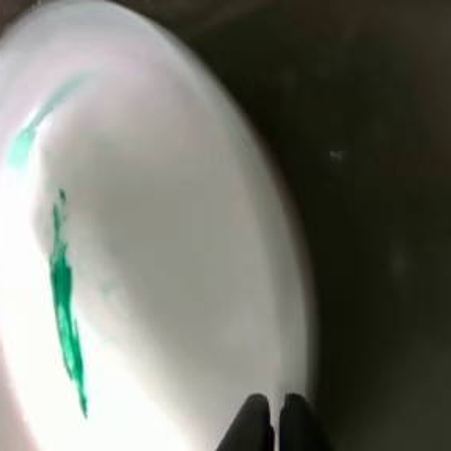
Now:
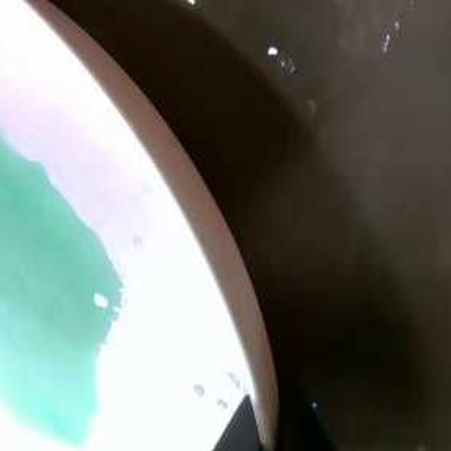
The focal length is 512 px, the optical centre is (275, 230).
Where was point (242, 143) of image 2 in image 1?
[278, 120]
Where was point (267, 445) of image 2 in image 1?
on the gripper
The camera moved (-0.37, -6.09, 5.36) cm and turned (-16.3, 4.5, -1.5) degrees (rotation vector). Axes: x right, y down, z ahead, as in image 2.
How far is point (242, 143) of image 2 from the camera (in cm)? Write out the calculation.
Same point in image 1: (278, 120)
Lens distortion: small
With the camera's turn undone = (278, 120) rotated by (16.3, -4.5, 1.5) degrees = (241, -48)
Shift in y = -48 - 143 = -191 px
Pixels from centre = -48 - 230 = -278 px
Depth = (focal length * move down - pixels from centre * move ahead) / shift = (512 * (-6.09) - (-278) * 5.36) / (-191) = (-3118.08 - (-1490.08)) / (-191) = -1628 / (-191) = 8.5 cm
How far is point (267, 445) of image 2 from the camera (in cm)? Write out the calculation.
Same point in image 1: it moves with the camera, so can't triangulate
Depth by eye ~ 7.7 cm
